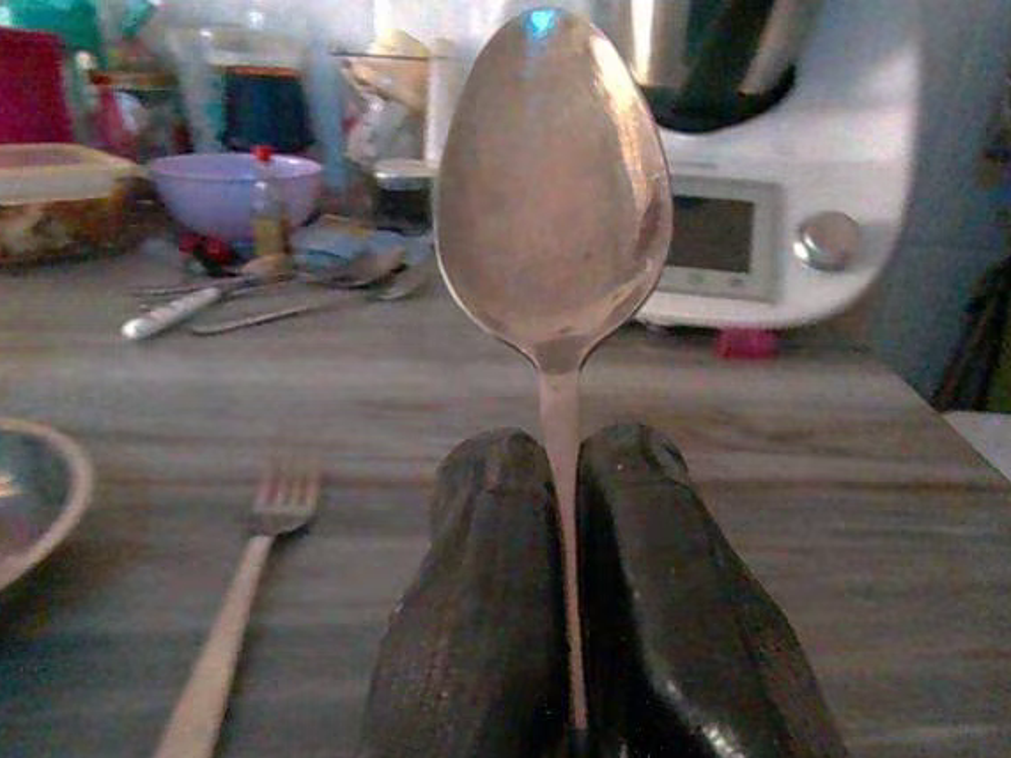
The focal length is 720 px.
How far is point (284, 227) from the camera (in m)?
0.54
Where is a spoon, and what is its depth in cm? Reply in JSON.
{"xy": [553, 208], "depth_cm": 12.2}
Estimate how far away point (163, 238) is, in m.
0.56
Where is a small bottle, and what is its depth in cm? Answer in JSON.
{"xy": [270, 213], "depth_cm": 53.2}
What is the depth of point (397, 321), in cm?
45.2
